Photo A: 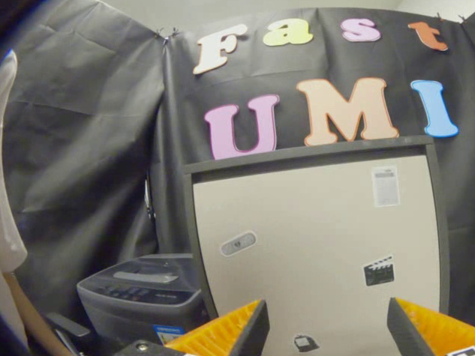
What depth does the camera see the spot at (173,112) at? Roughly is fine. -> Approximately 37 in.
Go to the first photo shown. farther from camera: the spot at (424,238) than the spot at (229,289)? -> No
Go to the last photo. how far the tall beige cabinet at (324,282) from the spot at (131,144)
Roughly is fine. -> Somewhere around 35 in.
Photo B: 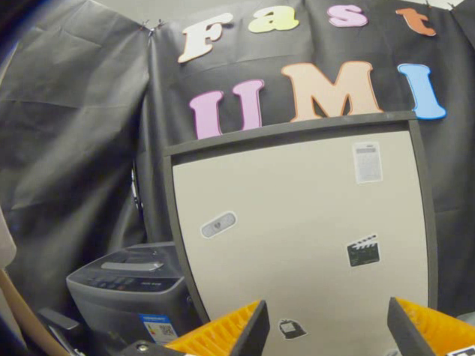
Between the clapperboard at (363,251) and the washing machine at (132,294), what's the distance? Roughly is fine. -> 15 in or so.
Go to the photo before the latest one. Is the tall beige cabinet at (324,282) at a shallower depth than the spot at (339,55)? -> Yes
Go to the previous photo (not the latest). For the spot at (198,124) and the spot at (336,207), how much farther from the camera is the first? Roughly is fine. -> The gap is 26 in.
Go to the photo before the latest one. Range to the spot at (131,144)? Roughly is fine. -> It's 35 in away.
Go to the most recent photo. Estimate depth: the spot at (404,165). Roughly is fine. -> The camera is 10 in from the spot at (404,165).
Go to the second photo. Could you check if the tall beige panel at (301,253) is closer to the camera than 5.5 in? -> No
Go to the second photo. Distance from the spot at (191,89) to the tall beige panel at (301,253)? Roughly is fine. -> They're about 35 in apart.
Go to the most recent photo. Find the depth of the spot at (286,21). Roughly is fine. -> 34 in.
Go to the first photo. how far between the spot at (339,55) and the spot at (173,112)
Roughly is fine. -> Approximately 27 in.
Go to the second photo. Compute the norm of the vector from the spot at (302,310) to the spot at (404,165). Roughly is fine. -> approx 10 in
